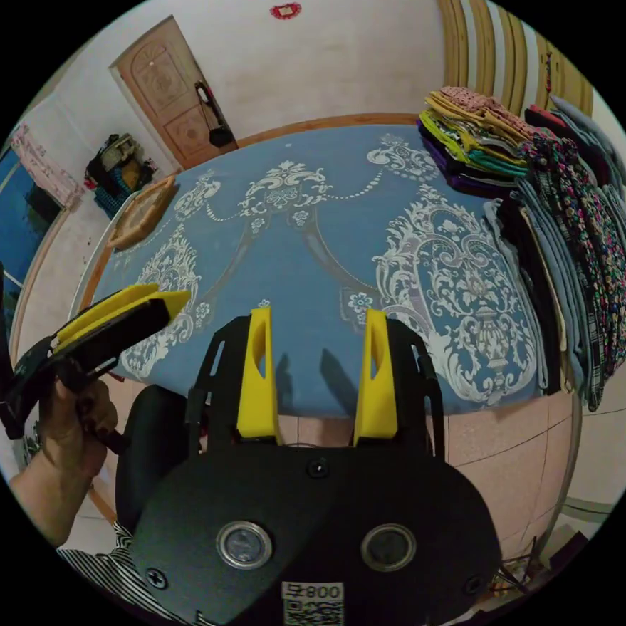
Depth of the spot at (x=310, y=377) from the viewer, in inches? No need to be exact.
14 in
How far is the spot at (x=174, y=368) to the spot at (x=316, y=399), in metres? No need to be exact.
0.37 m
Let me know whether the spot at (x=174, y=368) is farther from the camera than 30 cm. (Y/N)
Y
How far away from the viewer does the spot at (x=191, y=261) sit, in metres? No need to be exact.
0.57 m
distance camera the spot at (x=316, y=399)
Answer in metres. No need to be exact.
0.35 m
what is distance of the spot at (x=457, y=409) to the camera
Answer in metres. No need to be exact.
0.28 m
